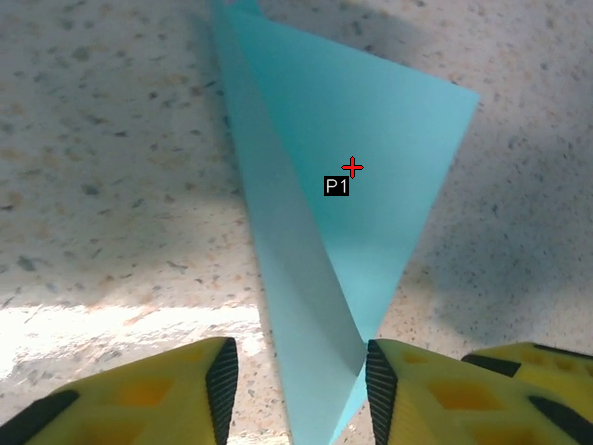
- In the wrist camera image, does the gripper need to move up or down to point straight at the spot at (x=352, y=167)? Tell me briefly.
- The gripper should go up.
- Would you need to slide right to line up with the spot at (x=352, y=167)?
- Yep
